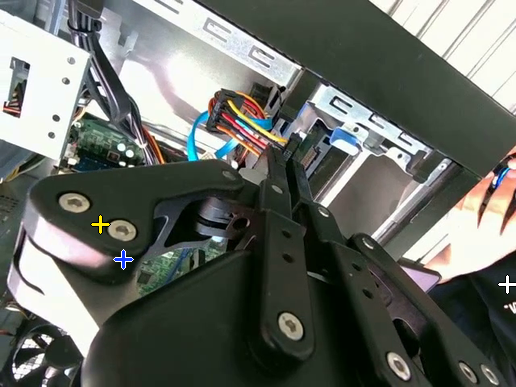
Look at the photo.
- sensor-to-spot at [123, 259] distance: 7 cm
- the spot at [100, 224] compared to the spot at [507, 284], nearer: the spot at [100, 224]
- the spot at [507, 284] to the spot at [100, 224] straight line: 62 cm
